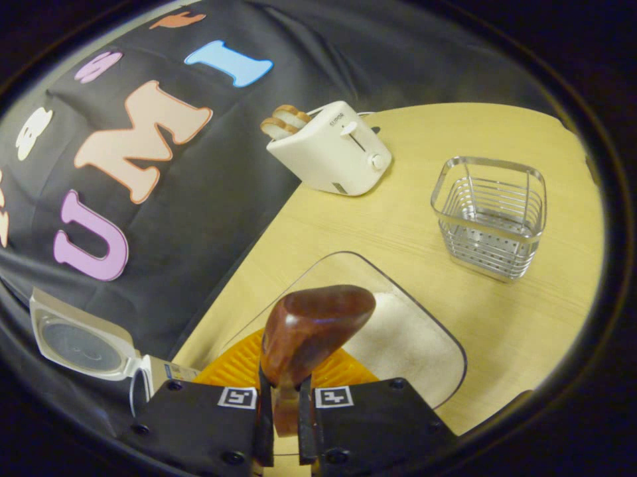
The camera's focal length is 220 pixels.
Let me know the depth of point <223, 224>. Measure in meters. 0.574 m
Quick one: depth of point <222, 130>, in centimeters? 48.6 cm
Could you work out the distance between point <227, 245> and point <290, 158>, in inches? 14.3 in
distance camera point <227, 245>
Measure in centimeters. 59.7 cm
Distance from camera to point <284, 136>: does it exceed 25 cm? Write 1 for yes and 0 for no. 1
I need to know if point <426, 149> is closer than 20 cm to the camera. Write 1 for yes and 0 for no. 0
